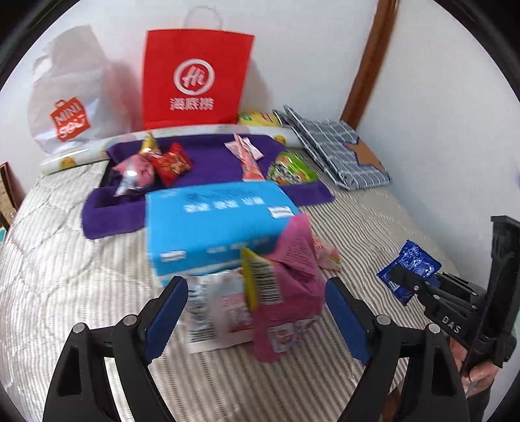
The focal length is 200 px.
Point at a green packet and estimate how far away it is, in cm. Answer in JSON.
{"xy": [291, 169], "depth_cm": 28.2}
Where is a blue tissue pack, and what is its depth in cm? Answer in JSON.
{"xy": [211, 221], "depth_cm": 17.2}
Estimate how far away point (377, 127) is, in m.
0.55
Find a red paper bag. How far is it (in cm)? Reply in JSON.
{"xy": [193, 76], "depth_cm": 31.7}
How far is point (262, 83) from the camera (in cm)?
47.3
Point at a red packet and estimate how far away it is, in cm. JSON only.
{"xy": [171, 162], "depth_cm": 27.3}
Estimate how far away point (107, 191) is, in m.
0.21
